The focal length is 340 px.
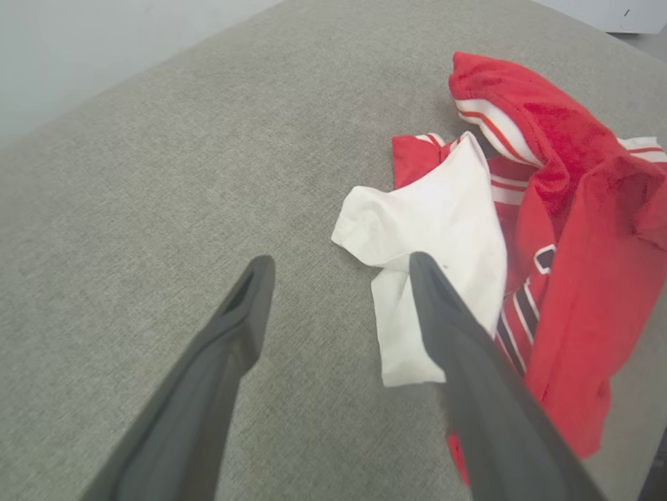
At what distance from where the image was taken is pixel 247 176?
0.240 metres

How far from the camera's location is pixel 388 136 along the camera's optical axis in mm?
254

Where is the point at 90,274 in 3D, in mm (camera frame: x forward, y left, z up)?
(210, 145, -14)

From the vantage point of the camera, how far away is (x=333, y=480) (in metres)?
0.158

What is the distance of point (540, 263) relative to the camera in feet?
0.525

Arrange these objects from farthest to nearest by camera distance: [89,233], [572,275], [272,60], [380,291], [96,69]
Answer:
[96,69] > [272,60] > [89,233] > [380,291] > [572,275]

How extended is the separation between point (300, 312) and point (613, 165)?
7.26 inches

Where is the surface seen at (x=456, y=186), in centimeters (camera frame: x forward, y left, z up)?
(19.2, -7.2, 3.8)

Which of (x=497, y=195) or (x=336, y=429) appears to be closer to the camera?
(x=336, y=429)

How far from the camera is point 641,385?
0.182 meters

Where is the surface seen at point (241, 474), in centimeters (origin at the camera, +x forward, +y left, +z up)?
(15.9, 4.2, -10.3)

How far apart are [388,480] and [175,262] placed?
16.5cm

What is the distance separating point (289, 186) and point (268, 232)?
3.8cm

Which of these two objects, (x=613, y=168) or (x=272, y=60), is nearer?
(x=613, y=168)

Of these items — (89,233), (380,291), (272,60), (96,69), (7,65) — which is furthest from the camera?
(96,69)

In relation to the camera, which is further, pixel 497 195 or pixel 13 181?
pixel 13 181

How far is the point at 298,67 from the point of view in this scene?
0.306 meters

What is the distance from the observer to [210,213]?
0.226m

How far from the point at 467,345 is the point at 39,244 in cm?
26.6

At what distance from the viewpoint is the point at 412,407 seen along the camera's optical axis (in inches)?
6.75

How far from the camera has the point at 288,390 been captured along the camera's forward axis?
0.570 feet

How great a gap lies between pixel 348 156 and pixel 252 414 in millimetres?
173

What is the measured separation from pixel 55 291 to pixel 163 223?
70mm
